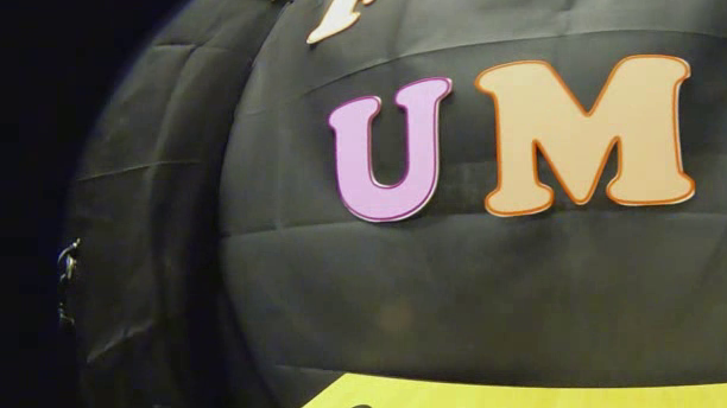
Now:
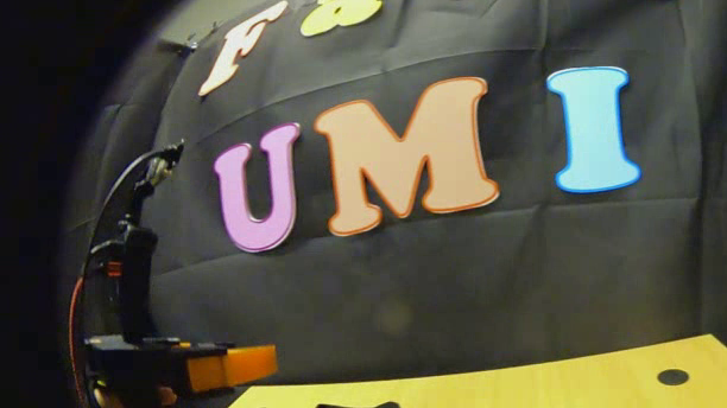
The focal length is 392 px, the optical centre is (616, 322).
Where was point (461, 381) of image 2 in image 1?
[626, 397]
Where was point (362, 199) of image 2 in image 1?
[532, 176]
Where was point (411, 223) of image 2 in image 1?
[585, 212]
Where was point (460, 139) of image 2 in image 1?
[659, 124]
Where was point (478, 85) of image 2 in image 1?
[680, 67]
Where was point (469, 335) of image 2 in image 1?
[637, 345]
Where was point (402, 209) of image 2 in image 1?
[580, 194]
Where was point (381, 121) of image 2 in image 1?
[564, 88]
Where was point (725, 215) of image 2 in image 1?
out of view
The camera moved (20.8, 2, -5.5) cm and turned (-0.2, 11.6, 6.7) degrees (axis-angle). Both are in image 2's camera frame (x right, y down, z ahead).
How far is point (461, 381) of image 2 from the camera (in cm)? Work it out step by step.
In image 1: (626, 397)
Lens distortion: too large to triangulate
Depth: about 72.3 cm
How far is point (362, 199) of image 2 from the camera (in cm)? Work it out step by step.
In image 1: (532, 176)
Lens distortion: too large to triangulate
Depth: about 63.0 cm
